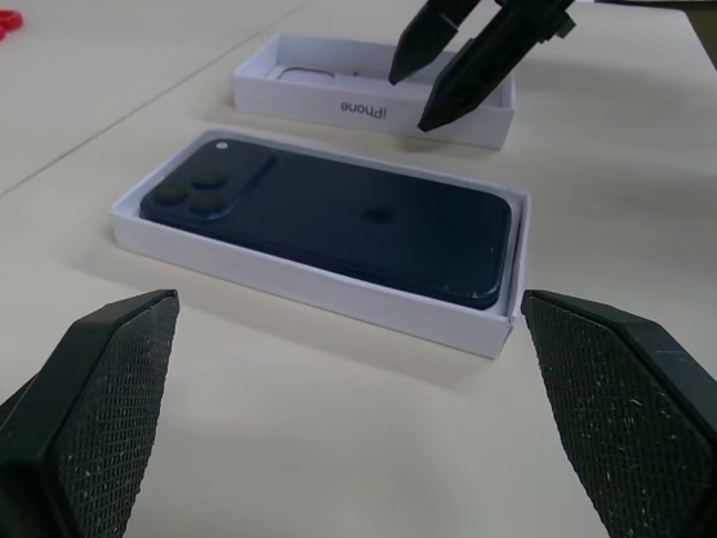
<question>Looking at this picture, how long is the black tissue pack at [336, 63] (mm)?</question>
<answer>I don't see a black tissue pack.</answer>
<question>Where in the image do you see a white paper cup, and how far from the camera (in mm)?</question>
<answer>I don't see a white paper cup.</answer>
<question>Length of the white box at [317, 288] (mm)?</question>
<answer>Around 178 millimetres long.</answer>
